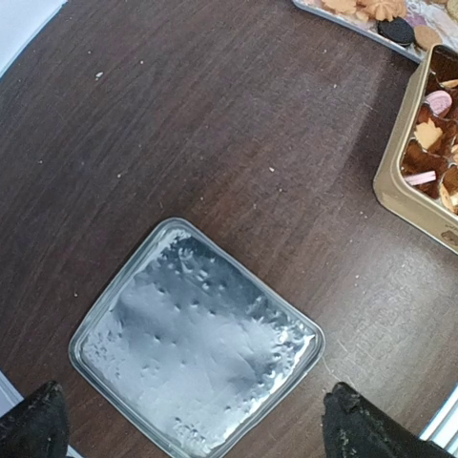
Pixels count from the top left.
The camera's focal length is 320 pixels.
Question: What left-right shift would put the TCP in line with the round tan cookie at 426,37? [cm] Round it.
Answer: 28 centimetres to the right to line up with the round tan cookie at 426,37.

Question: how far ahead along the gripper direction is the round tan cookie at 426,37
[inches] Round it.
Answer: Approx. 11 inches.

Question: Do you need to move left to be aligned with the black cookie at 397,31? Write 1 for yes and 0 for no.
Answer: 0

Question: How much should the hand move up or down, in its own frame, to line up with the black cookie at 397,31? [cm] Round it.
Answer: The TCP, moving up or down in the end effector's frame to center on the black cookie at 397,31, needs to go 20 centimetres up.

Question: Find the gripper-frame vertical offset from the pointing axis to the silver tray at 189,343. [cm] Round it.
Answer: The gripper's vertical error to the silver tray at 189,343, expressed in its own frame, is 12 centimetres down.

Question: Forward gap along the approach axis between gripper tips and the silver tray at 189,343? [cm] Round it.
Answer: That'd be 16 centimetres.

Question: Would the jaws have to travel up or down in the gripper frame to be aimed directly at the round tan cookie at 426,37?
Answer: For pointing at the round tan cookie at 426,37, the required vertical shift in the gripper's own frame is up.

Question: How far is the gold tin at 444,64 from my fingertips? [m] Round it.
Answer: I estimate 0.38 metres.

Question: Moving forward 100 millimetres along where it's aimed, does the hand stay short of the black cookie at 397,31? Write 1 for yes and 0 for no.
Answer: 1

